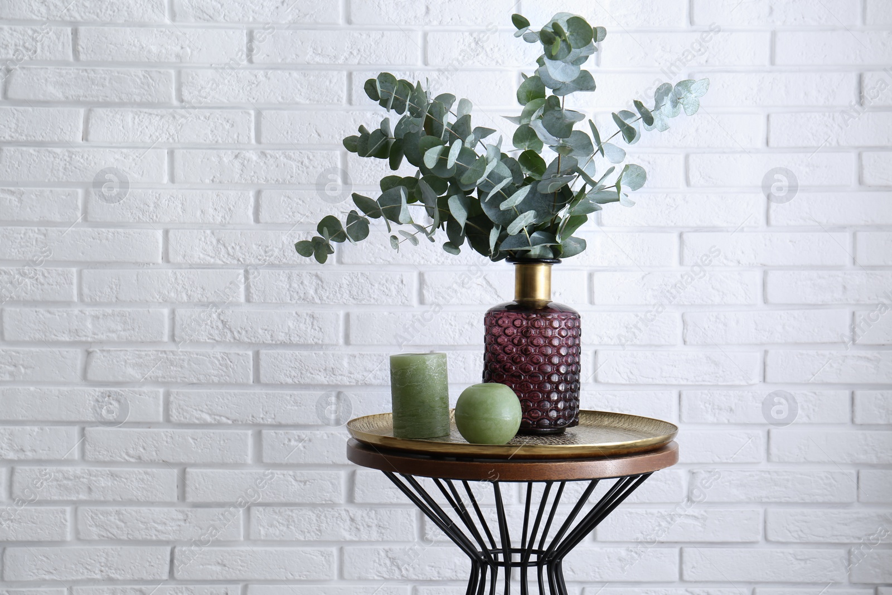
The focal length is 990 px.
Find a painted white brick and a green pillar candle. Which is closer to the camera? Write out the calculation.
Painted white brick: pixel (158, 44), depth ≈ 145.1 cm
Green pillar candle: pixel (419, 395), depth ≈ 107.8 cm
Depths: 107.8 < 145.1
Closer: green pillar candle
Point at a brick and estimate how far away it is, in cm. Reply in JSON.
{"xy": [677, 367], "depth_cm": 144.7}
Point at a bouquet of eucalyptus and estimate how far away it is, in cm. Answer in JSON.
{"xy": [490, 173], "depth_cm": 108.8}
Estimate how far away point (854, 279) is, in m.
1.440
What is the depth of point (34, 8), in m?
1.448
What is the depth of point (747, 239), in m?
1.448
